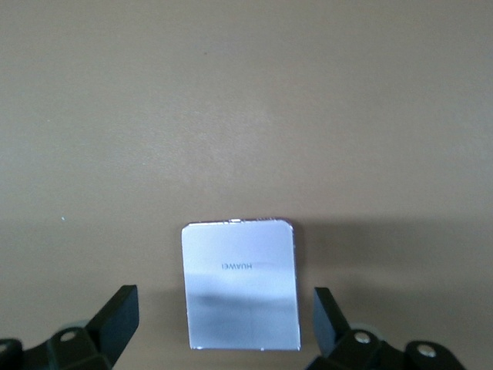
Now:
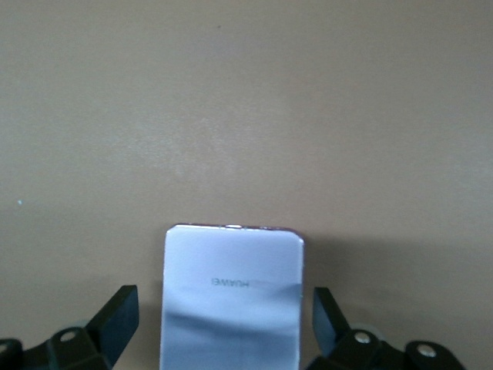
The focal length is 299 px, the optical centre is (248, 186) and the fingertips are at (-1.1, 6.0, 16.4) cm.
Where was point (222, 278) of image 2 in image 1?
[230, 263]
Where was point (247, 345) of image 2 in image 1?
[256, 316]
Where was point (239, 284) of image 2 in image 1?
[244, 267]
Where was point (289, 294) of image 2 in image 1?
[285, 271]
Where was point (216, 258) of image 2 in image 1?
[223, 247]
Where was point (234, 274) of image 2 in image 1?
[239, 258]
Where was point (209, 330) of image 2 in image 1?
[225, 306]
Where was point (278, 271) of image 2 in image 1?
[274, 253]
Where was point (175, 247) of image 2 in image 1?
[190, 241]
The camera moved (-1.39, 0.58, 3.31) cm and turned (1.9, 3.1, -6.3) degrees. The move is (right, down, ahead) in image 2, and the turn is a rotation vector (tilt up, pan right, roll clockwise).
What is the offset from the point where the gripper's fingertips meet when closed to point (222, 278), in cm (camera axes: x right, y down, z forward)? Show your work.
Match in image 1: (230, 263)
Lens distortion: small
Corrected for the turn = (230, 263) rotated by (-1.9, -3.1, 6.3) degrees = (204, 271)
Disparity in x = 204 - 222 = -18 px
Pixels from centre = 204 - 248 = -44 px
Depth = (focal length * move right - pixels from centre * move ahead) / disparity = (299 * (-1.39) - (-44) * 3.31) / (-18) = (-415.61 - (-145.64)) / (-18) = -269.97 / (-18) = 15.0 cm
Right of the camera = (x - centre x) * depth / focal length = (222 - 248) * 15.0 / 299 = -1.3 cm
Down from the camera = (y - centre y) * depth / focal length = (278 - 186) * 15.0 / 299 = 4.6 cm
From the fingertips = (right, down, depth) - fingertips = (-1.3, 4.6, 15.0) - (-1.1, 6.0, 16.4) = (-0.2, -1.4, -1.4) cm
Would closing now pinch that exact spot? maybe
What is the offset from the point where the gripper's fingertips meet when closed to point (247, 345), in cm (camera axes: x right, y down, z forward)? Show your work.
Match in image 1: (256, 316)
Lens distortion: small
Corrected for the turn = (256, 316) rotated by (-1.9, -3.1, 6.3) degrees = (225, 327)
Disparity in x = 225 - 247 = -22 px
Pixels from centre = 225 - 248 = -23 px
Depth = (focal length * move right - pixels from centre * move ahead) / disparity = (299 * (-1.39) - (-23) * 3.31) / (-22) = (-415.61 - (-76.13)) / (-22) = -339.48 / (-22) = 15.4 cm
Right of the camera = (x - centre x) * depth / focal length = (247 - 248) * 15.4 / 299 = -0.1 cm
Down from the camera = (y - centre y) * depth / focal length = (345 - 186) * 15.4 / 299 = 8.2 cm
From the fingertips = (right, down, depth) - fingertips = (-0.1, 8.2, 15.4) - (-1.1, 6.0, 16.4) = (1.0, 2.2, -1.0) cm
Would closing now pinch that exact spot? no
